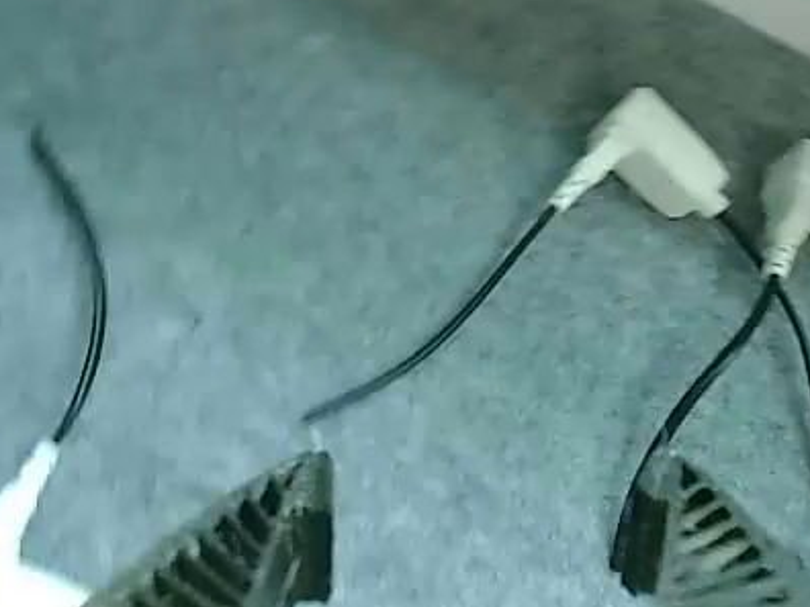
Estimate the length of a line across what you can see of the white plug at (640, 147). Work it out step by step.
Actual size ~ 4.1 cm
Opposite edges: (638, 195), (644, 89)
Size in pixels = sqrt((644 - 638)**2 + (195 - 89)**2) = 106 px
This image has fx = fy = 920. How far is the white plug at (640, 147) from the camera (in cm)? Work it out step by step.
Depth = focal length * actual size / size in pixels = 920 * 4.1 / 106 = 35.6 cm
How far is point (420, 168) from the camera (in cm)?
36.3
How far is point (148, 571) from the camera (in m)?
0.100
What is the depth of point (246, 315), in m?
0.335
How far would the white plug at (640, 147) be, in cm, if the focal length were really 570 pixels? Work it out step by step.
Depth = focal length * actual size / size in pixels = 570 * 4.1 / 106 = 22.0 cm
